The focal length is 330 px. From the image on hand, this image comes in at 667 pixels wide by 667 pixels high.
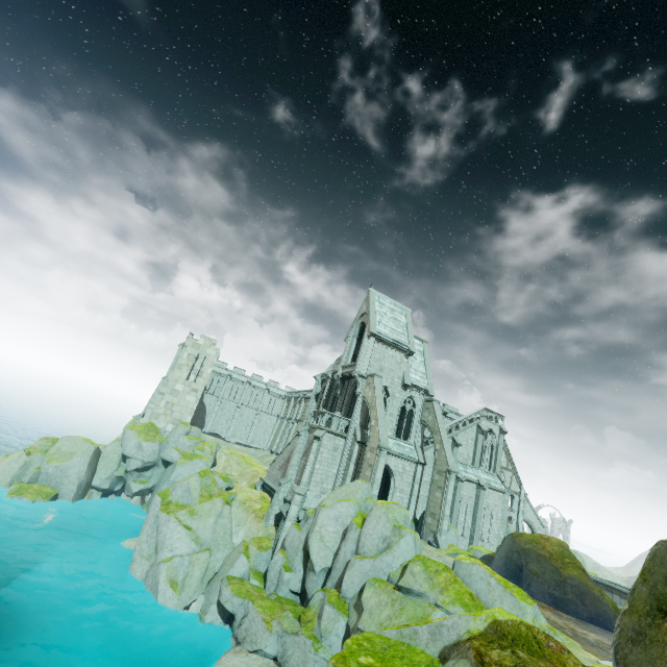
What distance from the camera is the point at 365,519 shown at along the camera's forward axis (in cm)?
2048

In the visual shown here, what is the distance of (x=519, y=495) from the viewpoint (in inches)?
1642

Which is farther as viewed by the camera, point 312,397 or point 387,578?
point 312,397

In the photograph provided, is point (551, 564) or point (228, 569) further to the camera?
point (228, 569)

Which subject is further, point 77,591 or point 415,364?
point 415,364

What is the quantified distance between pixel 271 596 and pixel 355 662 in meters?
18.9

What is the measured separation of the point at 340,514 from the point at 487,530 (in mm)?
20526

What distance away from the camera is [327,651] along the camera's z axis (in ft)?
52.0

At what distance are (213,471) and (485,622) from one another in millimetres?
39985

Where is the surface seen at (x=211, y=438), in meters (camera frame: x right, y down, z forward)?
(-20.11, 17.20, 54.78)

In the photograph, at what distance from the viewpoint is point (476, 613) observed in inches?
252

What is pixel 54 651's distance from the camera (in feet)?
58.1

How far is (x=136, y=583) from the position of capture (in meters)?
23.2

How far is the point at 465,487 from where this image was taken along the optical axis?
108 feet

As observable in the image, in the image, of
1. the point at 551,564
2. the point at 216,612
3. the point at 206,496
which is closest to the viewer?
the point at 551,564

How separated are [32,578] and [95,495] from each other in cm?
1591

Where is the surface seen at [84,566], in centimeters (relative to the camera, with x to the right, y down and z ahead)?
(-1831, 1716, 2456)

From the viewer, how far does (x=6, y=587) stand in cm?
2242

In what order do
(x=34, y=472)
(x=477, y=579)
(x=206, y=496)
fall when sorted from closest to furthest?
1. (x=477, y=579)
2. (x=206, y=496)
3. (x=34, y=472)

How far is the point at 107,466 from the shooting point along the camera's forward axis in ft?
124

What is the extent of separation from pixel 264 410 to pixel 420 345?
119ft

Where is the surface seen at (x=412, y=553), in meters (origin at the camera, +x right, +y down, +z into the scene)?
(4.08, 11.43, 17.30)

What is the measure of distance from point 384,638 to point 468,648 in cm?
166
